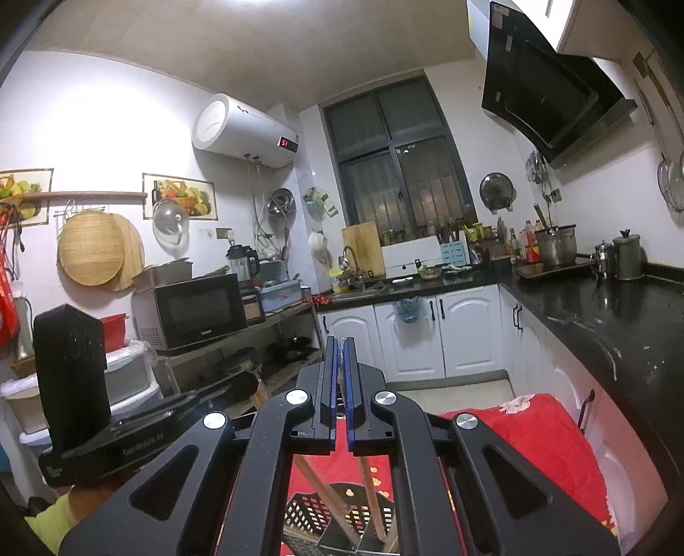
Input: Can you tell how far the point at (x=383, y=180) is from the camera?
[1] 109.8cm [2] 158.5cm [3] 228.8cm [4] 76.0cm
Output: 3
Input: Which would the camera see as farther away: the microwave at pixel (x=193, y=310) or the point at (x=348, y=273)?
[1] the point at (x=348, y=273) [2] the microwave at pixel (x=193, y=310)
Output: 1
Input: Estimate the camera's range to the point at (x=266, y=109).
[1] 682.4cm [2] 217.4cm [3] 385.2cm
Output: 2
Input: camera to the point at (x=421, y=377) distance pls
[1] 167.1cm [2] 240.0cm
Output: 1
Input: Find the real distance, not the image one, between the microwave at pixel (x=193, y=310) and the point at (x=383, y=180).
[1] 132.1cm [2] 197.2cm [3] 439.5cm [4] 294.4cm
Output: 2
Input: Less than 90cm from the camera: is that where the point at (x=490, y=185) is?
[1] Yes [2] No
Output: 2
